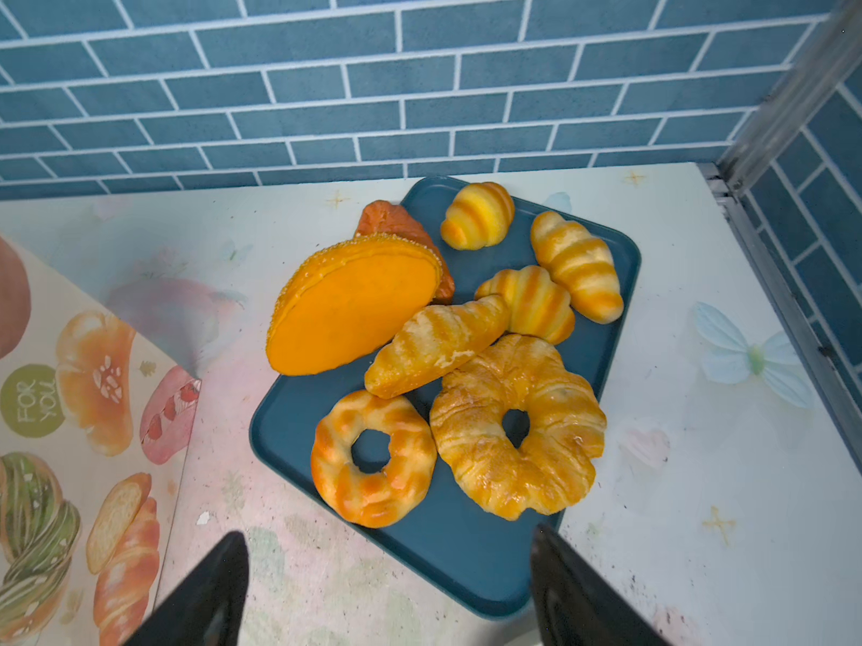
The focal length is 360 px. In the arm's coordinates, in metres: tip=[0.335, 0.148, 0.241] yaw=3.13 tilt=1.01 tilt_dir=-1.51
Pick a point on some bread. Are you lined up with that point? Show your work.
Bread: at (447, 332)
Where the gripper would land, going straight down: (415, 562)
Error right in the image ≈ 0.038 m
Error up in the image ≈ 0.150 m
Image right, in the arm's axes = (cos(yaw), sin(yaw)) = (cos(3.13), sin(3.13)) = (-1.000, 0.012)
Image up, in the arm's axes = (-sin(yaw), cos(yaw)) = (-0.012, -1.000)
Move = error right * image right + error up * image up = 0.038 * (-1.000, 0.012) + 0.150 * (-0.012, -1.000) = (-0.040, -0.150) m
New position = tip + move = (0.335, 0.148) + (-0.040, -0.150) = (0.295, -0.002) m
Length of the move = sqrt((-0.040)^2 + (-0.150)^2) = 0.155 m
Lined up (within 0.02 m)? 0.155 >= 0.02, so no
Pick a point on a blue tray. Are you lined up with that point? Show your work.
Blue tray: at (466, 548)
Where the gripper would land, going straight down: (415, 562)
Error right in the image ≈ 0.040 m
Error up in the image ≈ 0.008 m
Image right, in the arm's axes = (cos(yaw), sin(yaw)) = (cos(3.13), sin(3.13)) = (-1.000, 0.012)
Image up, in the arm's axes = (-sin(yaw), cos(yaw)) = (-0.012, -1.000)
Move = error right * image right + error up * image up = 0.040 * (-1.000, 0.012) + 0.008 * (-0.012, -1.000) = (-0.040, -0.008) m
New position = tip + move = (0.335, 0.148) + (-0.040, -0.008) = (0.295, 0.140) m
Length of the move = sqrt((-0.040)^2 + (-0.008)^2) = 0.041 m
Lined up (within 0.02 m)? 0.041 >= 0.02, so no
